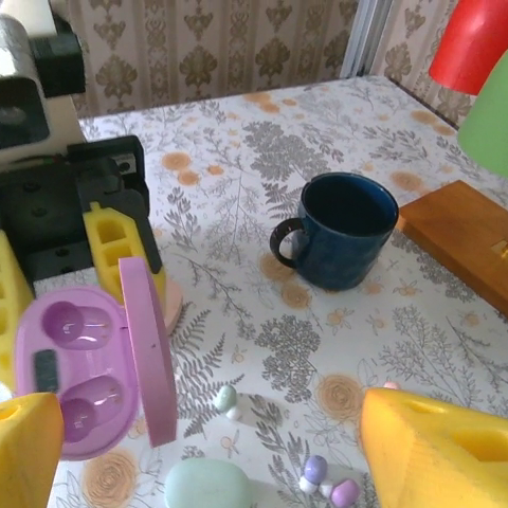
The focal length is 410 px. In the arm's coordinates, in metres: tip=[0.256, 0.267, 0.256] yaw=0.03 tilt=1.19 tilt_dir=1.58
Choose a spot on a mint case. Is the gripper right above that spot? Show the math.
Mint case: at (205, 484)
Going straight down, the gripper lands: below the image
Error right in the image ~ 0.005 m
Error up in the image ~ 0.038 m
Image right, in the arm's axes = (cos(yaw), sin(yaw)) = (cos(0.03), sin(0.03)) = (1.000, 0.030)
Image up, in the arm's axes = (-sin(yaw), cos(yaw)) = (-0.030, 1.000)
Move = error right * image right + error up * image up = 0.005 * (1.000, 0.030) + 0.038 * (-0.030, 1.000) = (0.004, 0.038) m
New position = tip + move = (0.256, 0.267) + (0.004, 0.038) = (0.260, 0.305) m
Distance to move = sqrt(0.004**2 + 0.038**2) = 0.038 m
Lined up (within 0.02 m)? 0.038 >= 0.02, so no
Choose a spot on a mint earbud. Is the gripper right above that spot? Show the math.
Mint earbud: at (225, 399)
Going straight down, the gripper lands: below the image
Error right in the image ~ 0.023 m
Error up in the image ~ 0.102 m
Image right, in the arm's axes = (cos(yaw), sin(yaw)) = (cos(0.03), sin(0.03)) = (1.000, 0.030)
Image up, in the arm's axes = (-sin(yaw), cos(yaw)) = (-0.030, 1.000)
Move = error right * image right + error up * image up = 0.023 * (1.000, 0.030) + 0.102 * (-0.030, 1.000) = (0.020, 0.103) m
New position = tip + move = (0.256, 0.267) + (0.020, 0.103) = (0.276, 0.370) m
Distance to move = sqrt(0.020**2 + 0.103**2) = 0.105 m
Lined up (within 0.02 m)? 0.105 >= 0.02, so no
